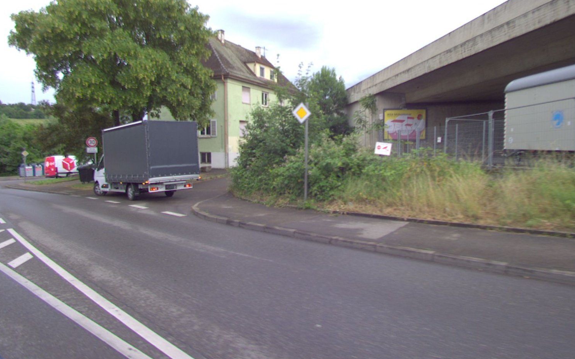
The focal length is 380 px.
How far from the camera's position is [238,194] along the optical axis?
15650 millimetres

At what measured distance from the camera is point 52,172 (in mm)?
42120

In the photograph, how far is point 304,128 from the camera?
12503mm

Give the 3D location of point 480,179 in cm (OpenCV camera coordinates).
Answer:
(430, 0, 848)

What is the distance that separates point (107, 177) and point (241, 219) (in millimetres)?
11444

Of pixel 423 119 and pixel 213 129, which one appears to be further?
pixel 423 119

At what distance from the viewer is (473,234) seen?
673 cm

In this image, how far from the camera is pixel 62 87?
61.3 feet

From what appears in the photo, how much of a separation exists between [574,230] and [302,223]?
5.00 meters

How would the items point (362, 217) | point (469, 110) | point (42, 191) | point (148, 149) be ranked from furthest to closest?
point (469, 110) > point (42, 191) > point (148, 149) > point (362, 217)

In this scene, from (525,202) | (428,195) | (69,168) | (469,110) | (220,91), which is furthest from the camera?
(69,168)

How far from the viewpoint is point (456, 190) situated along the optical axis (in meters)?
8.24

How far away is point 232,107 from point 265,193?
19.5 meters

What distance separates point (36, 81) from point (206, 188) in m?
10.7

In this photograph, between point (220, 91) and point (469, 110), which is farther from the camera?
point (469, 110)

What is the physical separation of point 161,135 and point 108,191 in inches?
214

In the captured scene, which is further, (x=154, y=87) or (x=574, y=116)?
(x=154, y=87)

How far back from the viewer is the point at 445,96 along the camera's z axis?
2947cm

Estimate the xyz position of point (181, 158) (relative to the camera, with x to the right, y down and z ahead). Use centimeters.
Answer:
(-443, -86, 1614)

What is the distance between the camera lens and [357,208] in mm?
9404

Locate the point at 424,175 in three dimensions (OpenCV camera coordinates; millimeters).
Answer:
(3339, -99, 9321)

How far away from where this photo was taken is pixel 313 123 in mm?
13186

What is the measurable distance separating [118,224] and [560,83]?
13.0 metres
